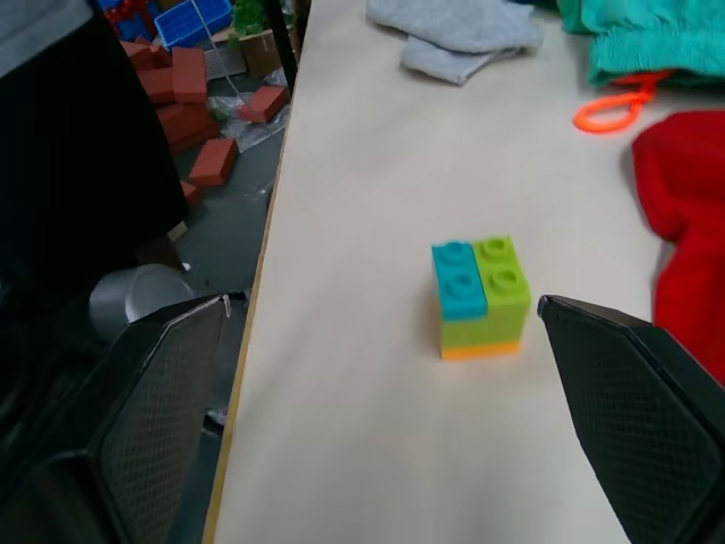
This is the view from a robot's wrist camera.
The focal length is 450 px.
- 3D dist point 500,343 to point 384,413: 53 mm
- measured depth of point 201,394: 85 mm
- point 297,525 ↔ point 597,448 distance: 113 mm
- estimated depth of point 500,343: 174 mm
- point 297,525 camera depth: 153 mm
- point 597,448-point 384,413 closer to camera: point 597,448
- depth of point 298,346: 202 mm
